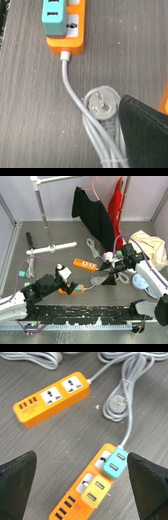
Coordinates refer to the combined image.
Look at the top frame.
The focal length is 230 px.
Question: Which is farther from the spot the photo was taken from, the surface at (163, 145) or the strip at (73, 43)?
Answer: the strip at (73, 43)

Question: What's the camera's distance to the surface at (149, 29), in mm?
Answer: 338 millimetres

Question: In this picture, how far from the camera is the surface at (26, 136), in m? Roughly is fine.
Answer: 0.30 metres

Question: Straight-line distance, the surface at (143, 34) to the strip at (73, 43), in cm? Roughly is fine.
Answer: 10 centimetres

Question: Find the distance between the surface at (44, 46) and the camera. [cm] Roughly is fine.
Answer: 33 centimetres

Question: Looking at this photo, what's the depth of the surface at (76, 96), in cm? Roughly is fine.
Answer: 30 centimetres

